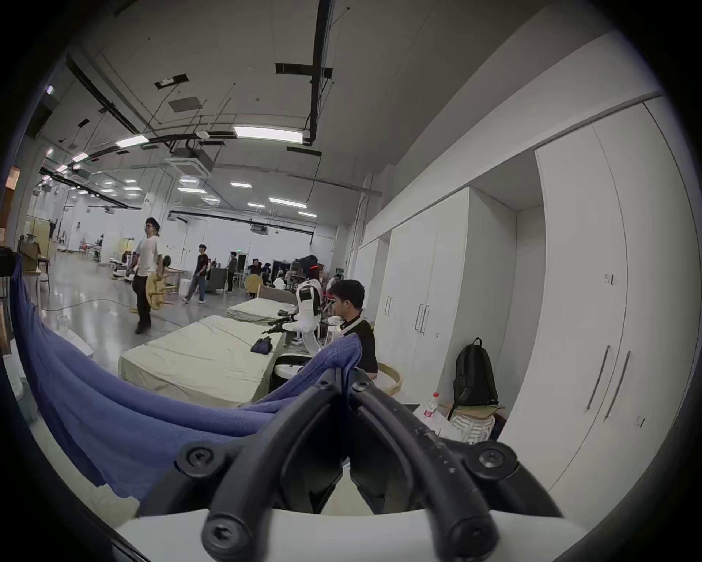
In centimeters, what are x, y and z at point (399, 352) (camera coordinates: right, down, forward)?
(52.2, 77.7, 214.3)

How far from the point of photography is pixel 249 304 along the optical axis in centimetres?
401.6

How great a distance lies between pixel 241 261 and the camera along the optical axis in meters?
6.591

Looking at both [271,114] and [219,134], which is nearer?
[219,134]

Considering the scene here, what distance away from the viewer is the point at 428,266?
6.318 feet

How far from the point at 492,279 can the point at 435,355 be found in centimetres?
78.4

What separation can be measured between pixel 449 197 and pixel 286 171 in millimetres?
5122

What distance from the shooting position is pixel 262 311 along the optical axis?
3699 millimetres

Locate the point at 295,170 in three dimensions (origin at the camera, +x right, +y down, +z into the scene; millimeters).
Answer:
(-1789, -3555, 5874)

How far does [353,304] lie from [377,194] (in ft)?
17.206

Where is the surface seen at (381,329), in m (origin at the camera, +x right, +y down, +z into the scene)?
(0.421, 0.669, 2.813)

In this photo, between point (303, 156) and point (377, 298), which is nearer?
point (377, 298)

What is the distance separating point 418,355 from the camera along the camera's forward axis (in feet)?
5.775

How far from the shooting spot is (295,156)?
18.155 feet

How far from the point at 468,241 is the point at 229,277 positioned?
720.4 centimetres

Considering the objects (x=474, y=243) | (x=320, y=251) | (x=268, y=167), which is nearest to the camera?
(x=474, y=243)

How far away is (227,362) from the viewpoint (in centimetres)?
145.8

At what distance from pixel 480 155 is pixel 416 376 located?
1992mm

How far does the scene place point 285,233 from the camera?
6.995m

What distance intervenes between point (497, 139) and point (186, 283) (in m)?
7.344

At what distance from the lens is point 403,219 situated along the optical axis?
273.6 cm

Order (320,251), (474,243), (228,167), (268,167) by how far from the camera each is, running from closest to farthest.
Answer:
1. (474,243)
2. (228,167)
3. (268,167)
4. (320,251)

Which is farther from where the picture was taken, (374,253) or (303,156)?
(303,156)
